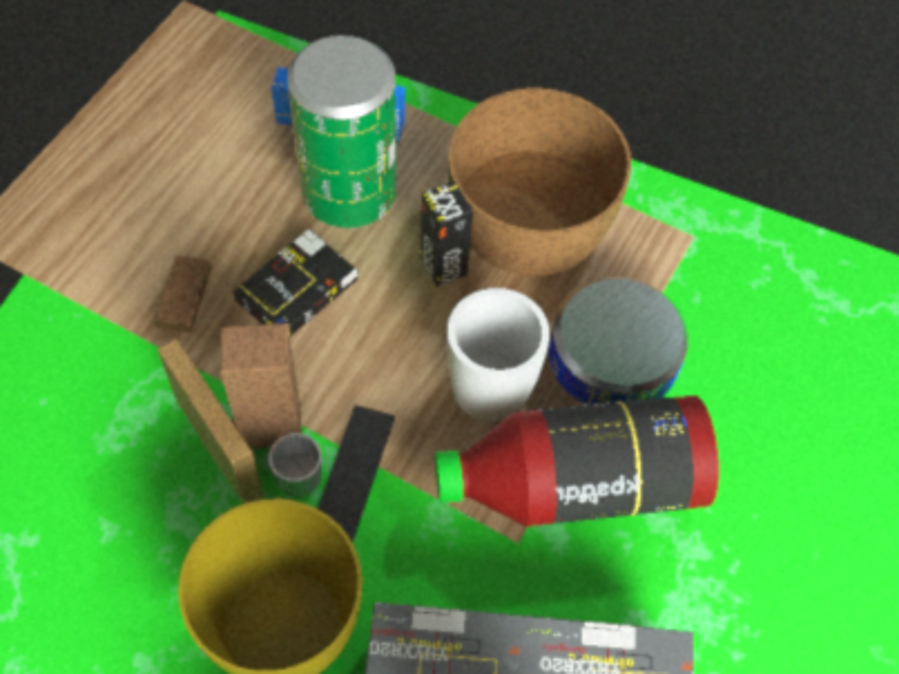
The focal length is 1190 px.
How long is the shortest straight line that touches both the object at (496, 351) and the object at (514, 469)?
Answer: 1.1 centimetres
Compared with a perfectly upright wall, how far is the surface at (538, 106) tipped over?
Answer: 2°
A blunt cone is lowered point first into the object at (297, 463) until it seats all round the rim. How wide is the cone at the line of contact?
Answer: 2.8 centimetres
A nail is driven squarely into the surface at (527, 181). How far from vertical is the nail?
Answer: 0°
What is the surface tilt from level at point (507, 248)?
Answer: 84°
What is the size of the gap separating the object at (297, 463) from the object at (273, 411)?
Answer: 0.5 centimetres
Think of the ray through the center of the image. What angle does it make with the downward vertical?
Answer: 30°
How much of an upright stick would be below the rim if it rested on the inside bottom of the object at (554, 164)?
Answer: 5.5 centimetres
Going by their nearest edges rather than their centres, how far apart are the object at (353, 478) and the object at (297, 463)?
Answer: 0.4 centimetres
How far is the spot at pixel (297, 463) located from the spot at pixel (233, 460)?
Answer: 7.2 centimetres
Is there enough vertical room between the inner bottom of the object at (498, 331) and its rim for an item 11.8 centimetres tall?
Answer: no
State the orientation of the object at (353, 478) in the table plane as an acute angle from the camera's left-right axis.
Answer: 74°
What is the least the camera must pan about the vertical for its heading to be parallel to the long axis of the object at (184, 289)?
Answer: 6°
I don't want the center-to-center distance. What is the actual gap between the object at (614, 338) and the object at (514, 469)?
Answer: 1.0 centimetres
